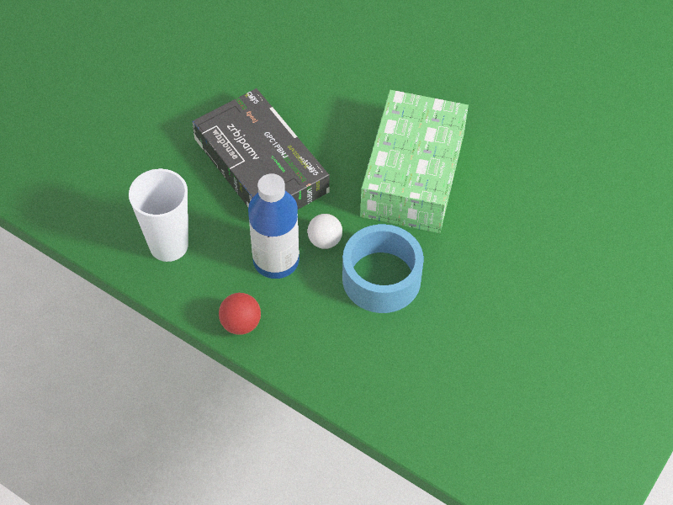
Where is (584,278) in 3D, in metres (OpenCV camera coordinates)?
(0.302, 0.031, 1.467)

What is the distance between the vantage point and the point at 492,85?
5.346 ft

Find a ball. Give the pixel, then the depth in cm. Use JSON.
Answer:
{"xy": [239, 313], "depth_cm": 138.4}

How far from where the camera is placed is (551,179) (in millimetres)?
1546

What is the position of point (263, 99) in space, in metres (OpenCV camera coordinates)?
(-0.094, -0.198, 1.562)

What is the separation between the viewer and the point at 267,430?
89.96 inches

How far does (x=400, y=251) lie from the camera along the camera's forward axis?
4.818 ft

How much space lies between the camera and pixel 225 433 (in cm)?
228.1

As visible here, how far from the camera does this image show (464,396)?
1.381 meters

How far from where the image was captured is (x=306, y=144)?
157.3 cm

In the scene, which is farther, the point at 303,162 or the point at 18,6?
the point at 18,6

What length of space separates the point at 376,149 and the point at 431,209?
0.105 metres

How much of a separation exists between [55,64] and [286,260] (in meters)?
0.468

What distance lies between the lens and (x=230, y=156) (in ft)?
4.963

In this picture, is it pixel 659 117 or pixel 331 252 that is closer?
pixel 331 252

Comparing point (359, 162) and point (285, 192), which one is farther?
point (359, 162)

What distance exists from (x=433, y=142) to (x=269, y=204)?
256mm

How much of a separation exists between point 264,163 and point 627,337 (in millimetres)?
489
